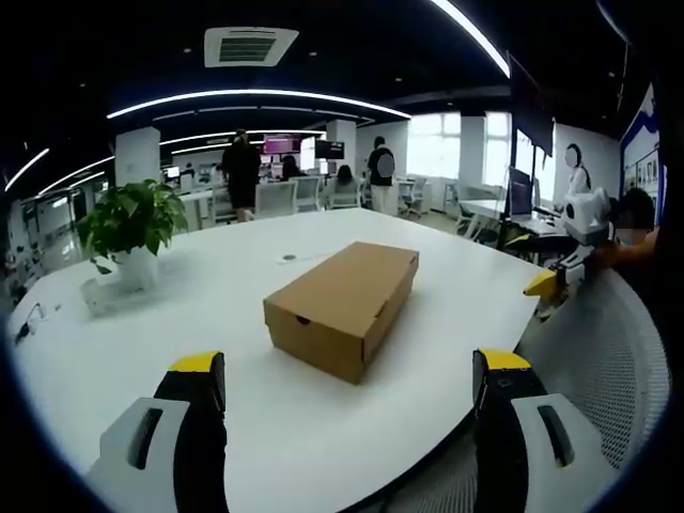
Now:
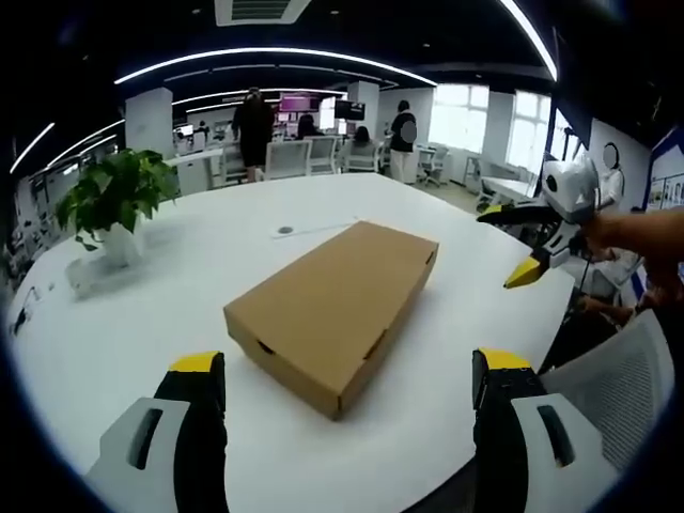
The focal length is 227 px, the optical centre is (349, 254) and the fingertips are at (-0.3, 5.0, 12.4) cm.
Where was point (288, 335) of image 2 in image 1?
[318, 310]
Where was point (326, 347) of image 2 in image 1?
[347, 313]
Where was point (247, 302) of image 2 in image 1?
[281, 296]
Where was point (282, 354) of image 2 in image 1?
[317, 320]
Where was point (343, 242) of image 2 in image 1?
[345, 255]
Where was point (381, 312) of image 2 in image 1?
[380, 290]
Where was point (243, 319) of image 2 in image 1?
[281, 305]
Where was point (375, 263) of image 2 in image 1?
[372, 266]
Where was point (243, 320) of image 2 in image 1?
[281, 306]
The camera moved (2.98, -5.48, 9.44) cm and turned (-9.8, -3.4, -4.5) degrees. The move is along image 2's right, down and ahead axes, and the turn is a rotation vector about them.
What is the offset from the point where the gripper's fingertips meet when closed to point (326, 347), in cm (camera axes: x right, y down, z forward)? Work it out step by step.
Same point in image 1: (347, 313)
Lens distortion: small
Without the rotation = (347, 313) rotated by (9.8, 3.4, 4.5) degrees = (357, 273)
Parallax in y = 273 - 347 = -74 px
Pixels from centre = 273 - 254 = 19 px
Depth = (focal length * move down - pixels from centre * move ahead) / parallax = (227 * (-5.48) - 19 * 9.44) / (-74) = (-1243.96 - 179.36) / (-74) = -1423.32 / (-74) = 19.2 cm
Right of the camera ~ -2.1 cm
Down from the camera ~ 8.4 cm
Offset = (right, down, depth) - fingertips = (-2.1, 8.4, 19.2) - (-0.3, 5.0, 12.4) = (-1.8, 3.4, 6.8) cm
Would closing now pinch that exact spot? no
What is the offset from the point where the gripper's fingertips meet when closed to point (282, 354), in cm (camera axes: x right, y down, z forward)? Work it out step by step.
Same point in image 1: (317, 320)
Lens distortion: too large to triangulate
Depth ~ 17.3 cm
Right of the camera ~ -5.7 cm
Down from the camera ~ 8.5 cm
Offset = (right, down, depth) - fingertips = (-5.7, 8.5, 17.3) - (-0.3, 5.0, 12.4) = (-5.4, 3.5, 4.9) cm
Would closing now pinch that exact spot? no
